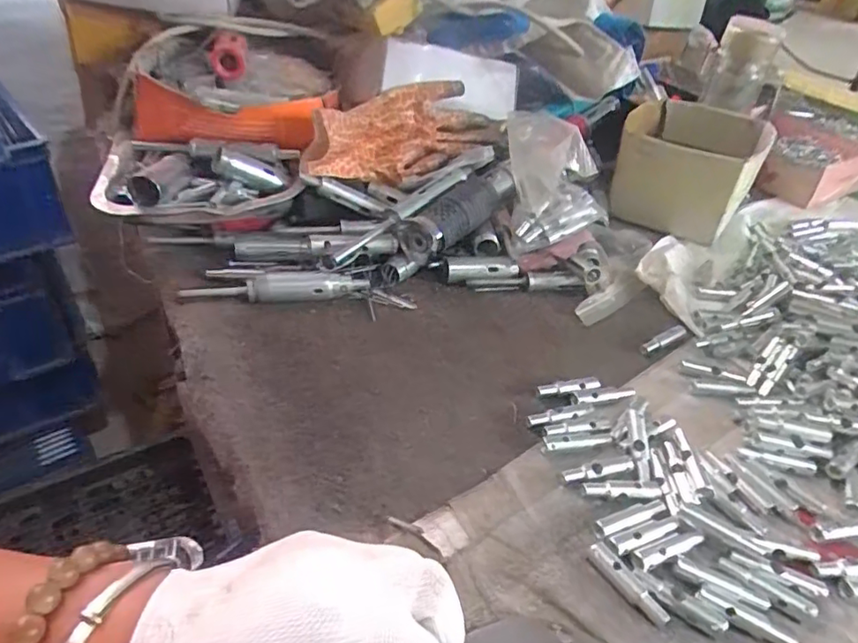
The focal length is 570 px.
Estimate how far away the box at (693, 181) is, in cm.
67.3
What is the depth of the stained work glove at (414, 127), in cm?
57.1
